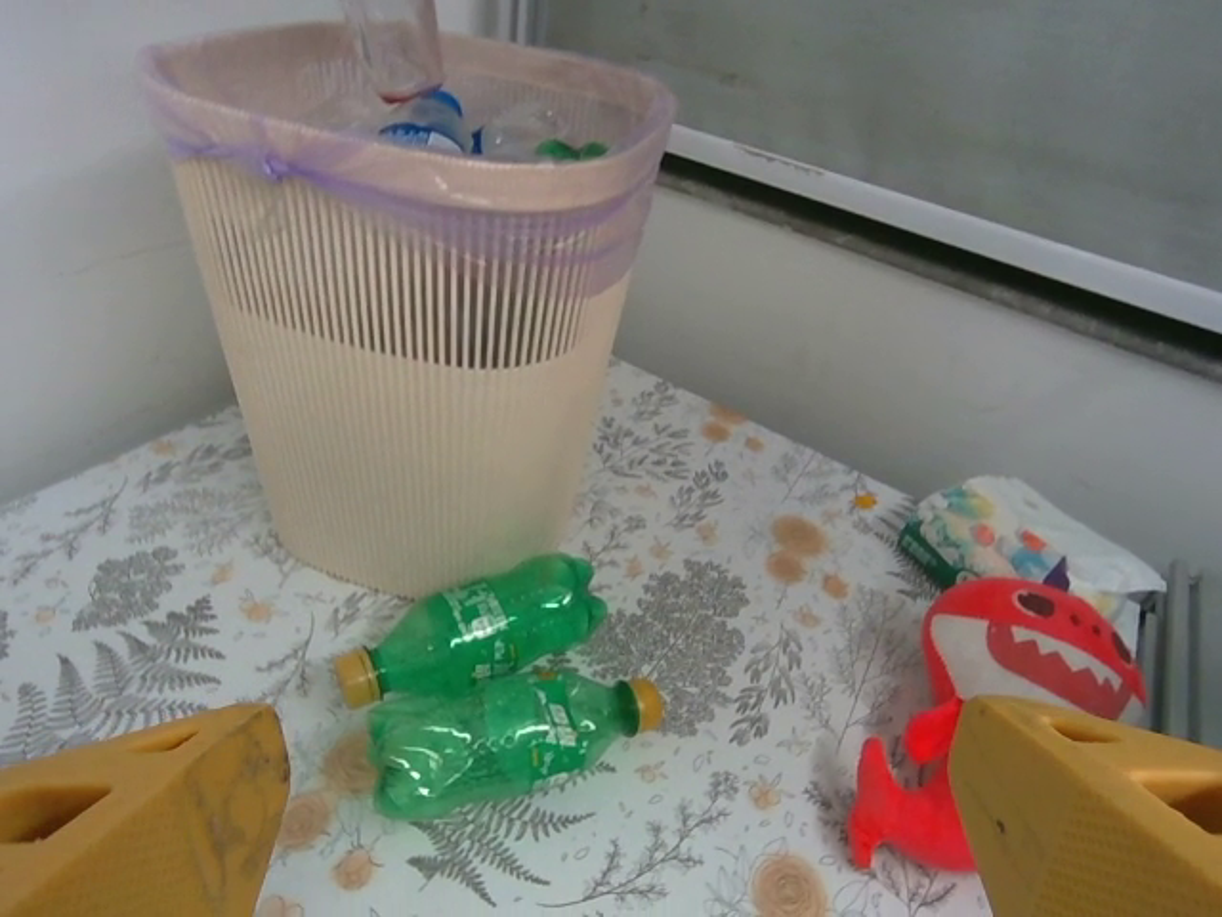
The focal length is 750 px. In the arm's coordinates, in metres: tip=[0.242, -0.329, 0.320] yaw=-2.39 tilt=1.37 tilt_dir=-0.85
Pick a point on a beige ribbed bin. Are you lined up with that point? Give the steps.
Beige ribbed bin: at (417, 304)
Going straight down, the gripper lands: below the picture
Error right in the picture ≈ -0.082 m
Error up in the picture ≈ 0.264 m
Picture right, in the arm's axes = (cos(yaw), sin(yaw)) = (cos(-2.39), sin(-2.39)) = (-0.731, -0.683)
Picture up, in the arm's axes = (-sin(yaw), cos(yaw)) = (0.683, -0.731)
Move = error right * picture right + error up * picture up = -0.082 * (-0.731, -0.683) + 0.264 * (0.683, -0.731) = (0.240, -0.137) m
Goal = tip + move = (0.242, -0.329) + (0.240, -0.137) = (0.482, -0.466) m
Length of the move = sqrt(0.240^2 + (-0.137)^2) = 0.276 m
Lined up (within 0.02 m)? 0.276 >= 0.02, so no
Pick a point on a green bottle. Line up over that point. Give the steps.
Green bottle: at (478, 631)
Going straight down, the gripper lands: below the picture
Error right in the picture ≈ -0.046 m
Error up in the picture ≈ 0.223 m
Picture right, in the arm's axes = (cos(yaw), sin(yaw)) = (cos(-2.39), sin(-2.39)) = (-0.731, -0.683)
Picture up, in the arm's axes = (-sin(yaw), cos(yaw)) = (0.683, -0.731)
Move = error right * picture right + error up * picture up = -0.046 * (-0.731, -0.683) + 0.223 * (0.683, -0.731) = (0.186, -0.132) m
Goal = tip + move = (0.242, -0.329) + (0.186, -0.132) = (0.428, -0.461) m
Length of the move = sqrt(0.186^2 + (-0.132)^2) = 0.228 m
Lined up already (within 0.02 m)? 0.228 >= 0.02, so no
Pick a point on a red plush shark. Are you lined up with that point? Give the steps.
Red plush shark: at (1016, 639)
Going straight down, the gripper lands: below the picture
Error right in the picture ≈ 0.263 m
Error up in the picture ≈ 0.228 m
Picture right, in the arm's axes = (cos(yaw), sin(yaw)) = (cos(-2.39), sin(-2.39)) = (-0.731, -0.683)
Picture up, in the arm's axes = (-sin(yaw), cos(yaw)) = (0.683, -0.731)
Move = error right * picture right + error up * picture up = 0.263 * (-0.731, -0.683) + 0.228 * (0.683, -0.731) = (-0.037, -0.346) m
Goal = tip + move = (0.242, -0.329) + (-0.037, -0.346) = (0.205, -0.675) m
Length of the move = sqrt((-0.037)^2 + (-0.346)^2) = 0.348 m
Lined up (within 0.02 m)? 0.348 >= 0.02, so no
